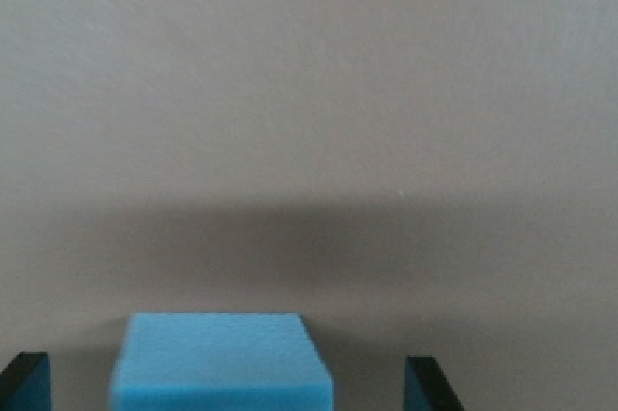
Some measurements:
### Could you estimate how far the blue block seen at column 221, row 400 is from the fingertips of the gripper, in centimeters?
I estimate 2.1 centimeters.

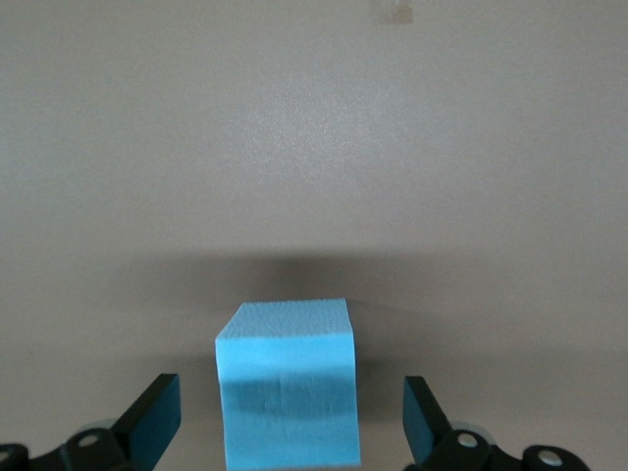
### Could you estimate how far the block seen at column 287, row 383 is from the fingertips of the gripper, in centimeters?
I estimate 2.2 centimeters.

